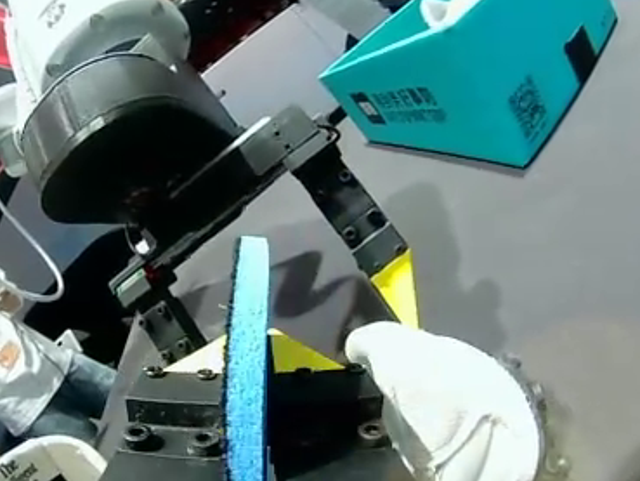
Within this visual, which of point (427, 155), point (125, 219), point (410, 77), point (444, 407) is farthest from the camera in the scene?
point (427, 155)

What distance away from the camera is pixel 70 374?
3.312 ft

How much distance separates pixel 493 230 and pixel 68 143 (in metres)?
0.28

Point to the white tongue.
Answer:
(455, 426)

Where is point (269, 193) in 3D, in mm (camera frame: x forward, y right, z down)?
(834, -115, -108)

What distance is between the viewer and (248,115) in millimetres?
2390

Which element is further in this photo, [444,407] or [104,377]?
[104,377]

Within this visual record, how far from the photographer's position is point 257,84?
2.33m

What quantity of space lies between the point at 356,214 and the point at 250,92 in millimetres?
2448

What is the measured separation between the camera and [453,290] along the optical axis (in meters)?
0.26

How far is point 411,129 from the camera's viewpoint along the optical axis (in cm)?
42.8

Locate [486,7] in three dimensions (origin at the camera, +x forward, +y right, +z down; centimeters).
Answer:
(23.1, 14.4, -17.7)

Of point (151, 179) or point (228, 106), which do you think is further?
point (228, 106)

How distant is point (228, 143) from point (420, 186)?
29.4cm

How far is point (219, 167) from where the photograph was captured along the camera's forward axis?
15.0 centimetres

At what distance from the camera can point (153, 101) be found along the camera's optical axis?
9.6cm

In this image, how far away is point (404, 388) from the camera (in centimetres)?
8.7

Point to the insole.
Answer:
[248, 322]

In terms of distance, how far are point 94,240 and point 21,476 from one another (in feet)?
8.92
